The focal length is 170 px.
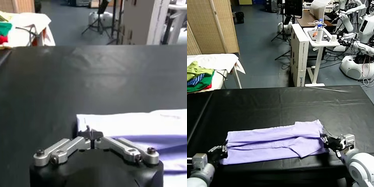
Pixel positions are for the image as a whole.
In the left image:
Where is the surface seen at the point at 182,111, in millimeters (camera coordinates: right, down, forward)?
(159, 32, 307)

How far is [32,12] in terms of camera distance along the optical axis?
88.55 inches

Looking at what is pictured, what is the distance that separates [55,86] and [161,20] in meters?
1.162

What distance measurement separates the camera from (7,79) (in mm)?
405

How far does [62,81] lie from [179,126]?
267mm

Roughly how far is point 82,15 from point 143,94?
15.018 feet

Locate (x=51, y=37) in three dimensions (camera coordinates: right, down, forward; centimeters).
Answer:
(-29.5, -38.9, 114.1)

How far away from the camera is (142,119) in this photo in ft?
0.905

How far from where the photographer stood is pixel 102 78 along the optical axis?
42.4 centimetres

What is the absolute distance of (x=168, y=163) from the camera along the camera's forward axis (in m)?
0.252

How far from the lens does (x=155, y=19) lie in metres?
1.237

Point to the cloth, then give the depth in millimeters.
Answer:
(165,127), 274 millimeters

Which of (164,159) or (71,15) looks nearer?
(164,159)

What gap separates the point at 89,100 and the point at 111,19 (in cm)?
351.4

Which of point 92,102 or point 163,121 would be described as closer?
point 163,121

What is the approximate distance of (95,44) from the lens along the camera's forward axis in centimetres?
282.6

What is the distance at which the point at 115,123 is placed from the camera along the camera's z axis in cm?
27.5

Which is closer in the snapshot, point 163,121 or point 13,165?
point 13,165
